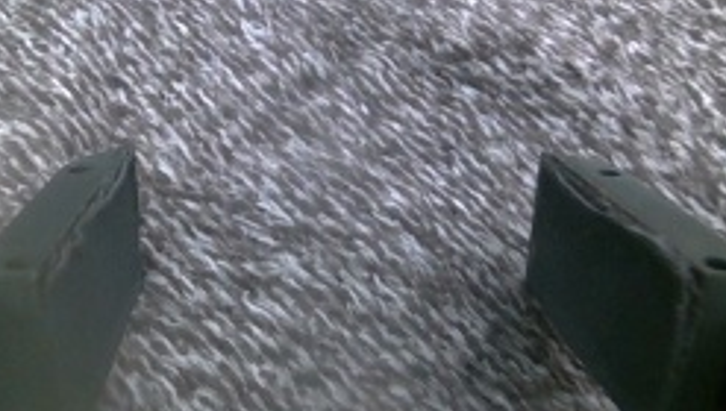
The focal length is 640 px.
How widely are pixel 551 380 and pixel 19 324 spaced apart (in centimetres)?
7.4

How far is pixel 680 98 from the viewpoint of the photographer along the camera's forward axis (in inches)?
5.84

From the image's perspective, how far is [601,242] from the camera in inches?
3.38

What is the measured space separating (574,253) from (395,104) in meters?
0.05

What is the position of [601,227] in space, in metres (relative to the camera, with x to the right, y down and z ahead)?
(0.030, 0.003, 0.085)

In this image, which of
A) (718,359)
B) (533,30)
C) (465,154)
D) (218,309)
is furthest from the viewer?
(533,30)

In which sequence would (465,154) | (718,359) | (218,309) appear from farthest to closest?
1. (465,154)
2. (218,309)
3. (718,359)

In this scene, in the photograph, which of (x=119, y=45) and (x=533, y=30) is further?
(x=533, y=30)

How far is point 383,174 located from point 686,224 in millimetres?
48

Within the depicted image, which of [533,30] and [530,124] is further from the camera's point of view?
[533,30]

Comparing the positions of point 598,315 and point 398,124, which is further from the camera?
point 398,124

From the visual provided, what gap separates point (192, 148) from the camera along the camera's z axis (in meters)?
0.11

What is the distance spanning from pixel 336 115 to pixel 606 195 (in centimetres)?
5.2

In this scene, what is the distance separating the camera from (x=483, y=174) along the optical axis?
0.386ft

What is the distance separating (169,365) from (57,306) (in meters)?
0.03

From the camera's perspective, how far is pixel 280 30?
13.4cm

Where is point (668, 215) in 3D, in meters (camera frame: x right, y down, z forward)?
(0.036, 0.001, 0.081)

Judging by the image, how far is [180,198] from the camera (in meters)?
0.10

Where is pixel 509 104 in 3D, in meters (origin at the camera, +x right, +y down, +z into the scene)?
(0.028, -0.020, 0.129)

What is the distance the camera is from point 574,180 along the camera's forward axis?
3.64 inches

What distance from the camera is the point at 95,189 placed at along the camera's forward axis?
0.08 meters

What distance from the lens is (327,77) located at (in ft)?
0.42

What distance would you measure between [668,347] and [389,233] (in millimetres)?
51
